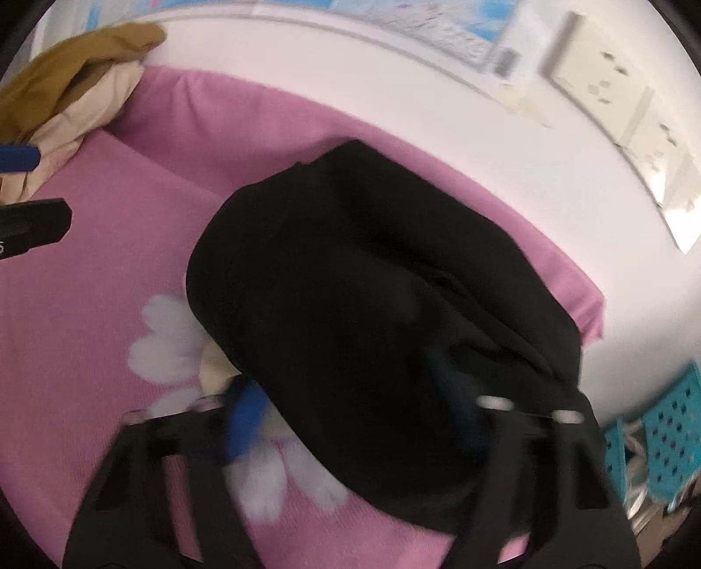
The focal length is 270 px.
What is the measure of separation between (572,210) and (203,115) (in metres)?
0.357

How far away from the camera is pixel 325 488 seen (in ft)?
0.283

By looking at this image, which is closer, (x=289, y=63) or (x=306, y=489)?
(x=306, y=489)

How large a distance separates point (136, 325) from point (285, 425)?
0.280 feet

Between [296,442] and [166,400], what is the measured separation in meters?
0.058

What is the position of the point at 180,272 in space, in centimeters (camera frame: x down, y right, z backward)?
(-0.6, -9.3, -12.7)

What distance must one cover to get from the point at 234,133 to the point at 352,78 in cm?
11.7

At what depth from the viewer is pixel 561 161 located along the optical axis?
5.91 inches

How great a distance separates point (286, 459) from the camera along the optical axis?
3.56 inches

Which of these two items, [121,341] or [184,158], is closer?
[121,341]

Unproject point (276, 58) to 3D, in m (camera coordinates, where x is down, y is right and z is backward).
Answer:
(-0.196, -0.063, -0.166)

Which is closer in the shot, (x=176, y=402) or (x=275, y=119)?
(x=176, y=402)

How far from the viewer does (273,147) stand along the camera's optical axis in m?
0.208

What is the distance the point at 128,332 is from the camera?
9.4 centimetres

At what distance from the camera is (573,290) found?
207 millimetres

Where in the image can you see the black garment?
[373,306]

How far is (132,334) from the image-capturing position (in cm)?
9.4

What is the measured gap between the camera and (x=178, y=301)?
0.116 metres
